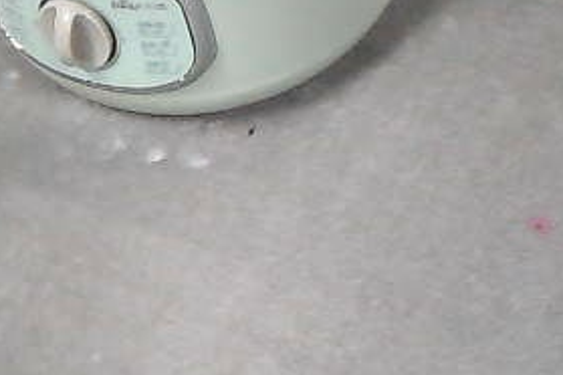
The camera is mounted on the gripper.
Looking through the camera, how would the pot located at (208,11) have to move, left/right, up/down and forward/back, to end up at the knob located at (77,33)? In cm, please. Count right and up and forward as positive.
[-6.2, -0.8, 0.9]

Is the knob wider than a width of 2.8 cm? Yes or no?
Yes

